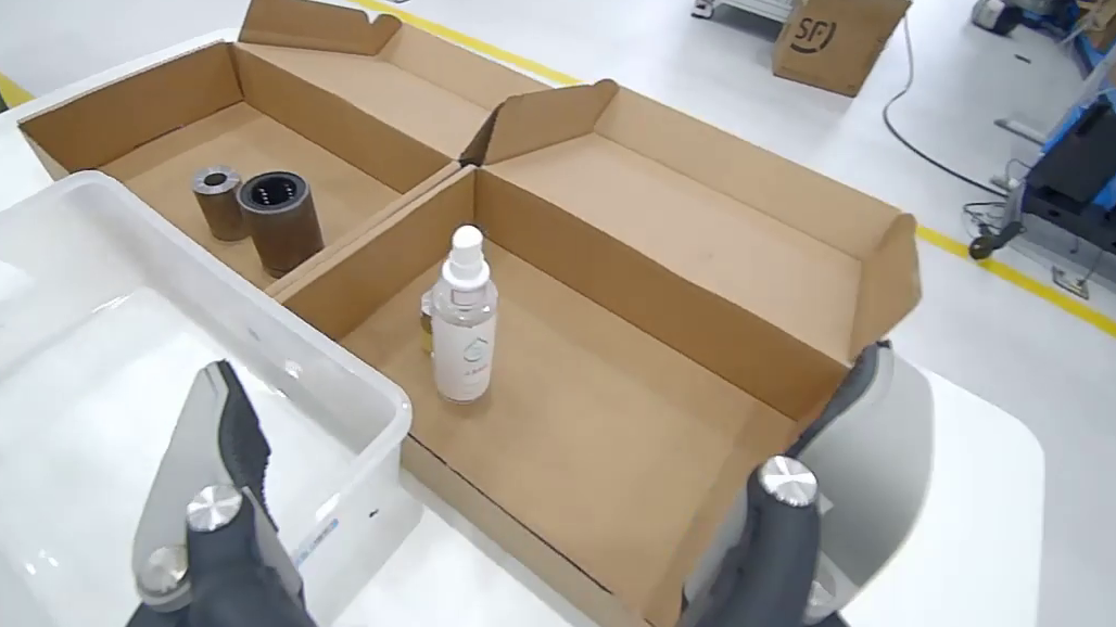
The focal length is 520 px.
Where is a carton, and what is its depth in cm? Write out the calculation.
Position in the image: (840, 36)
Edge pixels: (788, 18), (882, 51)
Size in pixels = sqrt((882 - 788)**2 + (51 - 18)**2) = 100 px
Physical size ~ 38.1 cm
Depth = focal length * physical size / size in pixels = 520 * 38.1 / 100 = 198.1 cm
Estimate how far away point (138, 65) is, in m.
0.584
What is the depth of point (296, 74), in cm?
49.0
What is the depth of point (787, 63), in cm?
206.0
